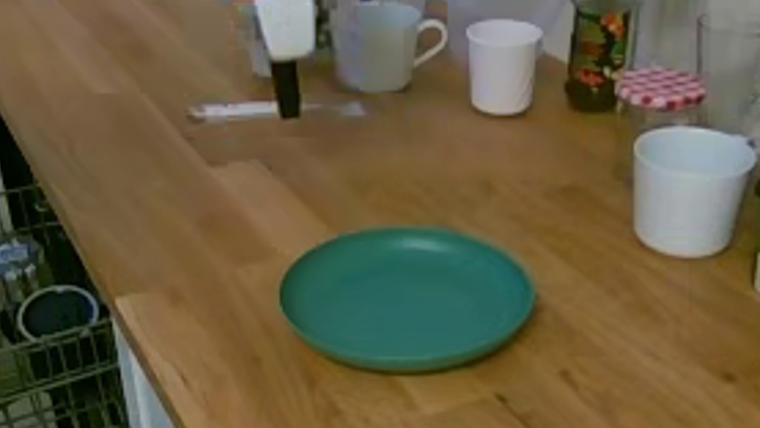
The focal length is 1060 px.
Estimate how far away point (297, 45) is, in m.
0.851
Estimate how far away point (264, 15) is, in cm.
83.2
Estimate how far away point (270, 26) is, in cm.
83.8
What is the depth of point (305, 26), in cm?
84.4
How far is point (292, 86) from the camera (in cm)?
96.6
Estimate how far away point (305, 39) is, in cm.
85.0
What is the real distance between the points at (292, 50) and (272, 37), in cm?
1.9
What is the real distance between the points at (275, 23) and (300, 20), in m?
0.020
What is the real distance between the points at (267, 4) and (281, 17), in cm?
1.5
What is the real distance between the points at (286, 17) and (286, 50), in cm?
2.7
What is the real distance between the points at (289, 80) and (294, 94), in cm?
1.7
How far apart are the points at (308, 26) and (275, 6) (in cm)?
3.0
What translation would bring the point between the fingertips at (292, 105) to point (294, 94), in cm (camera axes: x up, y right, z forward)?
0.6, 0.5, -2.1
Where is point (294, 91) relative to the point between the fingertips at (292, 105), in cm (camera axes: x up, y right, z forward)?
0.8, 0.5, -2.3
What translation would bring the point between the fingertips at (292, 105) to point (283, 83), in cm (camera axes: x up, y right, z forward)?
1.3, -0.4, -3.3
